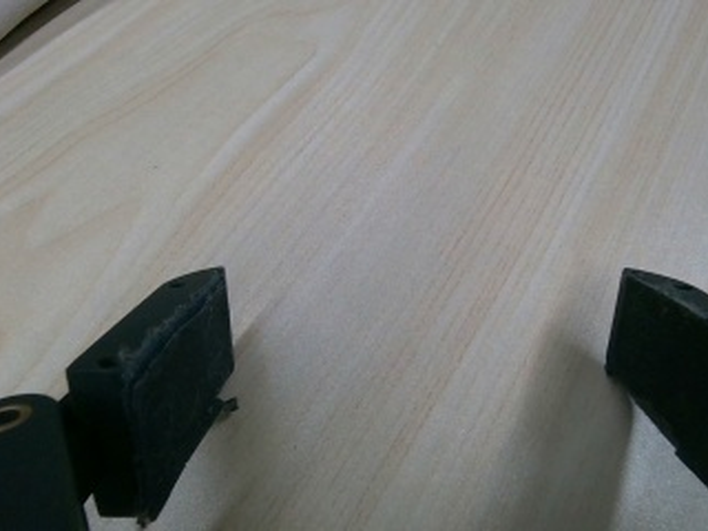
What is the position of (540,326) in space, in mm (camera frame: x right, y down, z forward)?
(43, 14, 108)

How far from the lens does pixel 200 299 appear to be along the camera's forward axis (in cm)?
8.0

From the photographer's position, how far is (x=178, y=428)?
0.073 metres

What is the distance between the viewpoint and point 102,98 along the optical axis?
0.481 ft

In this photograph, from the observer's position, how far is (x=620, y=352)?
0.086 meters

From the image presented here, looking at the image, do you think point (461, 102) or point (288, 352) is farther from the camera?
point (461, 102)

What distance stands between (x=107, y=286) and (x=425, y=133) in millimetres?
92

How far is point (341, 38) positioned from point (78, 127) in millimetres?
84

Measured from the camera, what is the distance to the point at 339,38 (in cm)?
15.6

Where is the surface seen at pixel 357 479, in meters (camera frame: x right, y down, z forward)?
(0.001, 0.042, 0.095)

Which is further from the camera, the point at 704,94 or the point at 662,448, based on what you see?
the point at 704,94

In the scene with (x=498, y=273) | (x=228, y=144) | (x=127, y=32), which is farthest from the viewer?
(x=127, y=32)

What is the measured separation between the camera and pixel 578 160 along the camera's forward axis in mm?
129

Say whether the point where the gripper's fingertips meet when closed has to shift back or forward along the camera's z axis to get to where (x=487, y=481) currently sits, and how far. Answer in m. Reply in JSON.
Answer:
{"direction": "back", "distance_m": 0.020}

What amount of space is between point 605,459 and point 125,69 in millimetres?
168

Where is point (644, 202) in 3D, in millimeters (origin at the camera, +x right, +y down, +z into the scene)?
(76, -17, 122)

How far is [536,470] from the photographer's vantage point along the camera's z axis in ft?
0.308

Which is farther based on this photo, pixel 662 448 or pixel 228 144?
pixel 228 144

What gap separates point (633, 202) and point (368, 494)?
9.8cm

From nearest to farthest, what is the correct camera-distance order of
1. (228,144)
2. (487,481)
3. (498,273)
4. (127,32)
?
(487,481), (498,273), (228,144), (127,32)

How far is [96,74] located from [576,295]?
153 mm

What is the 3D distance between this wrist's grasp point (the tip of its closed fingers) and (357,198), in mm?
32

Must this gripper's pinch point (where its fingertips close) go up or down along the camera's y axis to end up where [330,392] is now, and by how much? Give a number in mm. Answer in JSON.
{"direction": "down", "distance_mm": 20}

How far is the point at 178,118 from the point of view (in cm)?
14.2

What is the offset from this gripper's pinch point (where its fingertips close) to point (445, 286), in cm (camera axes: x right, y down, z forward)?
(0.6, -0.3, 0.0)

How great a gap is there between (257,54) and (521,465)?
0.454 ft

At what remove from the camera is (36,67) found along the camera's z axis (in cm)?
15.4
